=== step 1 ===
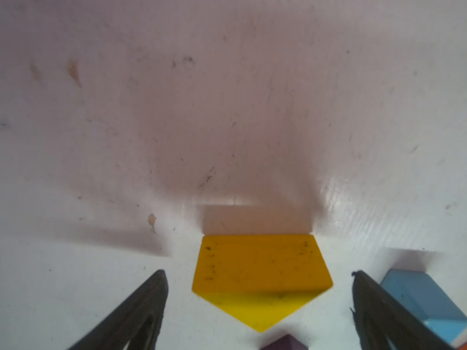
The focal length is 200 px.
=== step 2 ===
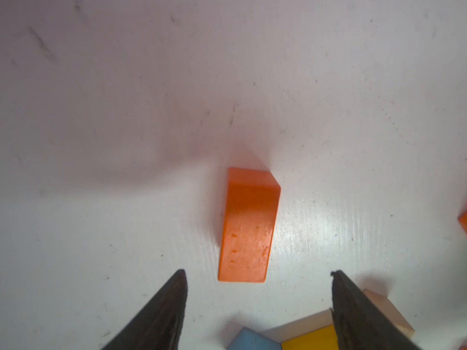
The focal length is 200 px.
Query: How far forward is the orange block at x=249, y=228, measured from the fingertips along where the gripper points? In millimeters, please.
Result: 27 millimetres
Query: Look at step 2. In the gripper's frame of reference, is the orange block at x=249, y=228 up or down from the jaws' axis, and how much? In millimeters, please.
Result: 7 millimetres up
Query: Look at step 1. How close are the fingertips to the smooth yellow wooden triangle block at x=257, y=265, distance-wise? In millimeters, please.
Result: 12 millimetres
